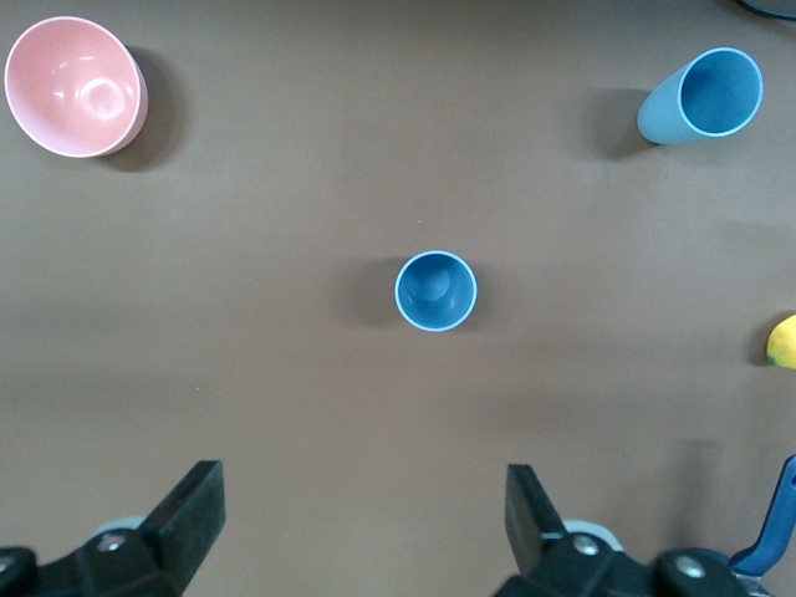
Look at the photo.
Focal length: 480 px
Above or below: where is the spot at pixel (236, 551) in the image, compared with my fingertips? below
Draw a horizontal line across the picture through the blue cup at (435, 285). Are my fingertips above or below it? below
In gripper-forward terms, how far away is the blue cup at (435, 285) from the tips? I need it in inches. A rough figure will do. 16
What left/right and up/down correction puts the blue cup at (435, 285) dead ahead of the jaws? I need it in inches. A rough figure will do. right by 2 / up by 1
